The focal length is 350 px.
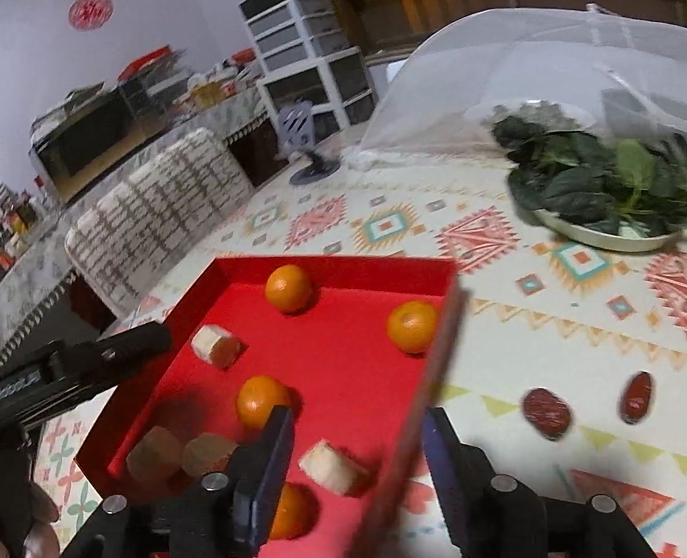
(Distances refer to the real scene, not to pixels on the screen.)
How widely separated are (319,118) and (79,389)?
4.835ft

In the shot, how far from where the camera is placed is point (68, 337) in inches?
47.53

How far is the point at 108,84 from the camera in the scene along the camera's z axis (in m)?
1.25

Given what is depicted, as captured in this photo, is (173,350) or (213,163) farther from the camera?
(213,163)

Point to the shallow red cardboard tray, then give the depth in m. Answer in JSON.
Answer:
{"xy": [362, 358], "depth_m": 0.226}

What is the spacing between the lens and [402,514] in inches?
5.62

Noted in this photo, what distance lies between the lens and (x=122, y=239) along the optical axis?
0.56m

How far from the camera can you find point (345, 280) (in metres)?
0.28

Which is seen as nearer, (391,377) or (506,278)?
(391,377)

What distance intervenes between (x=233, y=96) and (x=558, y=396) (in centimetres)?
161.4

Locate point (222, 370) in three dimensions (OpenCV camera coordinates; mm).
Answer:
(-97, 71, 260)

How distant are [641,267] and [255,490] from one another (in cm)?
29.4

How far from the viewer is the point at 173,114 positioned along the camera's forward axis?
1294 mm

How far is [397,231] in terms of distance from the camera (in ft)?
1.08

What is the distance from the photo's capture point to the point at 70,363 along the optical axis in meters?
0.11

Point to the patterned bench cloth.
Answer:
(645,501)

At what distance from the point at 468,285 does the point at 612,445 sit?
153mm

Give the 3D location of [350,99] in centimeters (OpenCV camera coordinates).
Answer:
(2.5, -76.9, 134.8)

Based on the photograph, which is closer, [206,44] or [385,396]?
[385,396]
